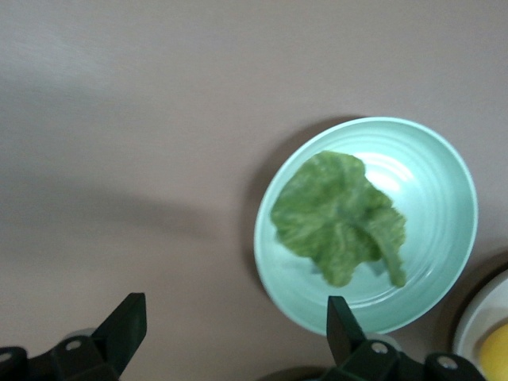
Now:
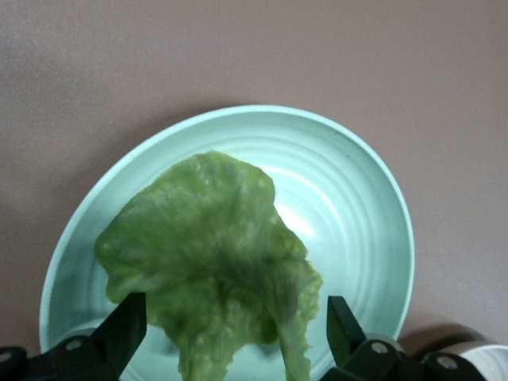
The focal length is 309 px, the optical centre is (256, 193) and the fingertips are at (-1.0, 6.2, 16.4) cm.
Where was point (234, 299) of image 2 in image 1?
[350, 235]
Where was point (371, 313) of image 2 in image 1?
[448, 241]
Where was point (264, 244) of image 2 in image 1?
[363, 200]
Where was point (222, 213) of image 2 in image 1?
[335, 186]
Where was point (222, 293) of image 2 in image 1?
[343, 232]
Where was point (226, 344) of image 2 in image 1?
[349, 261]
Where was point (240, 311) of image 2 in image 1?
[355, 241]
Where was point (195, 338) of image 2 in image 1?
[331, 259]
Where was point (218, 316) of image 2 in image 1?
[342, 245]
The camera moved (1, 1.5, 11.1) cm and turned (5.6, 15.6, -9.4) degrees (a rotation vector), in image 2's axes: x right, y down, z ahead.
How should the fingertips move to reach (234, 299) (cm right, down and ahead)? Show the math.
In image 1: (350, 235)
Lens distortion: small
With the camera's turn undone = (350, 235) rotated by (-5.6, -15.6, 9.4) degrees = (254, 272)
Parallax in y = 272 − 299 = -27 px
Pixels from centre = 272 − 193 = 79 px
Depth = (focal length × move down − pixels from centre × move ahead) ÷ parallax = (309 × 1.5 − 79 × 11.1) ÷ (-27) = (463.5 − 876.9) ÷ (-27) = -413.4 ÷ (-27) = 15.3 cm
Right of the camera = (x − centre x) × depth ÷ focal length = (234 − 256) × 15.3 ÷ 309 = -1.1 cm
Down from the camera = (y − centre y) × depth ÷ focal length = (299 − 193) × 15.3 ÷ 309 = 5.2 cm
Offset = (right, down, depth) − fingertips = (-1.1, 5.2, 15.3) − (-1.0, 6.2, 16.4) = (-0.1, -1.0, -1.1) cm
Between the fingers? maybe
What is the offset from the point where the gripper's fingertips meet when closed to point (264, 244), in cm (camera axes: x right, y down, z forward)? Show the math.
In image 1: (363, 200)
Lens distortion: small
With the camera's turn undone = (363, 200) rotated by (-5.6, -15.6, 9.4) degrees = (271, 239)
Parallax in x = 271 − 264 = 7 px, too small to triangulate
Estimated depth ≈ 15.4 cm
Right of the camera = (x − centre x) × depth ÷ focal length = (264 − 256) × 15.4 ÷ 309 = 0.4 cm
Down from the camera = (y − centre y) × depth ÷ focal length = (244 − 193) × 15.4 ÷ 309 = 2.5 cm
Offset = (right, down, depth) − fingertips = (0.4, 2.5, 15.4) − (-1.0, 6.2, 16.4) = (1.4, -3.7, -1.0) cm
Between the fingers? no
